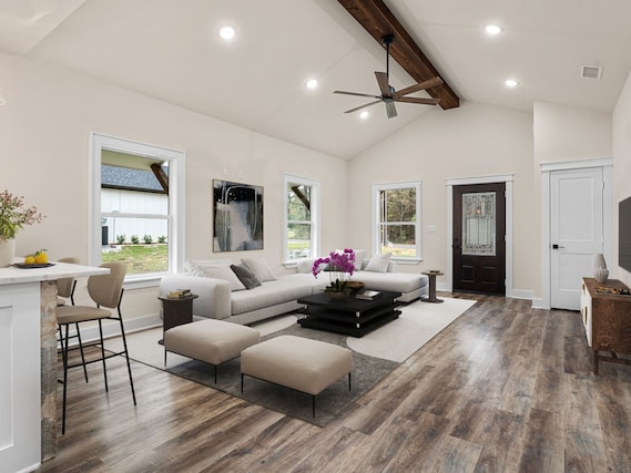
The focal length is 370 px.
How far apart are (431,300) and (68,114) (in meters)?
5.50

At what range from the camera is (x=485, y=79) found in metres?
5.38

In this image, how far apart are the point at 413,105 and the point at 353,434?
20.7ft

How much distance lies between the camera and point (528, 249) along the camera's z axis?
20.8ft

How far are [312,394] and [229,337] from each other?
3.21 feet

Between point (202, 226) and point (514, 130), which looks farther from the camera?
point (514, 130)

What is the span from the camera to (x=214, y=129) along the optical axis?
550 centimetres

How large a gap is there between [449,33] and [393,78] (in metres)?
1.64

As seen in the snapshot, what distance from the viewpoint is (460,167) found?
7042 mm

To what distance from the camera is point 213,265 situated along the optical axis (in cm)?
491

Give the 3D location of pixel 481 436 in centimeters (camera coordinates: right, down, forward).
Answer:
(98, 118, 215)

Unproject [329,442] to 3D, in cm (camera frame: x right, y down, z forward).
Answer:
(8, 118, 212)

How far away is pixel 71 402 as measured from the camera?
264 cm

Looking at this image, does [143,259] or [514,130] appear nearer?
[143,259]

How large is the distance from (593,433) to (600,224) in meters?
4.00

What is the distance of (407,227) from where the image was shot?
25.7ft

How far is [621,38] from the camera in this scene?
3.14m

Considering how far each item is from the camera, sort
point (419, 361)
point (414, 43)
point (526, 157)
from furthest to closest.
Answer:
point (526, 157), point (414, 43), point (419, 361)

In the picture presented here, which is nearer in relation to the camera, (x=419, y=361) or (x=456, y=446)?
(x=456, y=446)

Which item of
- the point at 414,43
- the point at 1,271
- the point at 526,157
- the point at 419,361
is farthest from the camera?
the point at 526,157

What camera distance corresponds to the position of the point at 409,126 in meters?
7.66

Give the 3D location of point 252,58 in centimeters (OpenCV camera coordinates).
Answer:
(-76, -215, 449)

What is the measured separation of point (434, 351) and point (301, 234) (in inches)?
164
